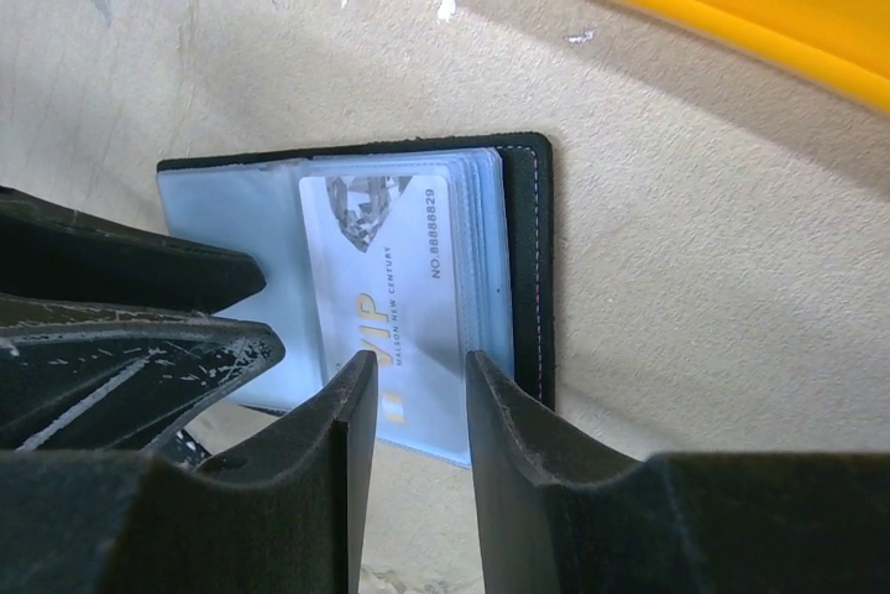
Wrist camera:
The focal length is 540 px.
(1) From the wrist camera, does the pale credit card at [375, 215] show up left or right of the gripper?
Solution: Left.
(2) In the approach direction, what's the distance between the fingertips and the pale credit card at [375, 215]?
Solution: 3.5 centimeters.
